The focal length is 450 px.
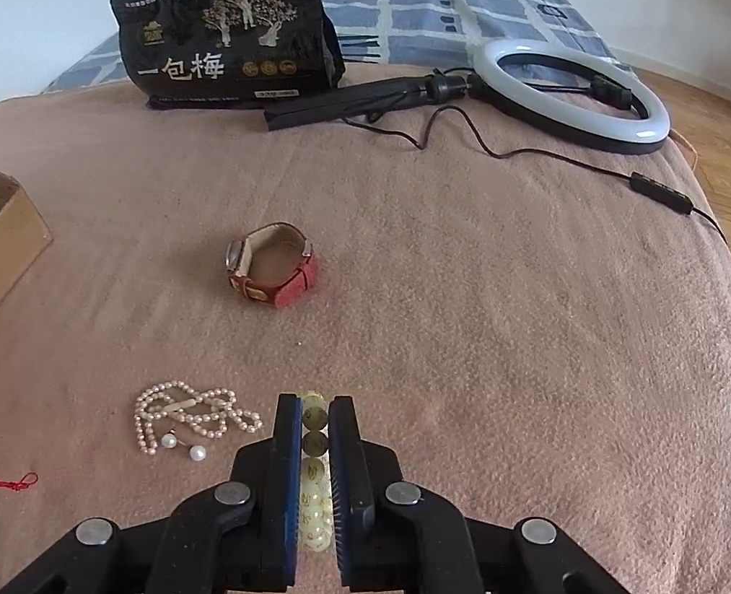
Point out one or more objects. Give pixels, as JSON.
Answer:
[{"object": "pale yellow bead bracelet", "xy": [314, 482]}]

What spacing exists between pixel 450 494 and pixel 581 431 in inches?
3.36

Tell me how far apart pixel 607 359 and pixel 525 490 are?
0.102 m

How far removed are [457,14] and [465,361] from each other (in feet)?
2.241

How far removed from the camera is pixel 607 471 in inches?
8.33

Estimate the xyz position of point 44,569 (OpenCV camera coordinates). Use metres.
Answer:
(-0.046, 0.042, 0.044)

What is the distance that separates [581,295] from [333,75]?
306 millimetres

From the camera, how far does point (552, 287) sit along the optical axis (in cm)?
28.8

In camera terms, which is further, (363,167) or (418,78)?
(418,78)

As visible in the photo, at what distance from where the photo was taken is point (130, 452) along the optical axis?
21.8cm

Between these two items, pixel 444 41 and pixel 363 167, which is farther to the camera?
pixel 444 41

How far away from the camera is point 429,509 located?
7.1cm

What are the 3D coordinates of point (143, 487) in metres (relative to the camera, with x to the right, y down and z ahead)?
(-0.119, 0.107, 0.207)

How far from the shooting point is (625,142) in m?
0.374

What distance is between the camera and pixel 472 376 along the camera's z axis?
251mm

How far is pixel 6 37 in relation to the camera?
0.470 m

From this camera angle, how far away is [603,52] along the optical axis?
60.1 cm
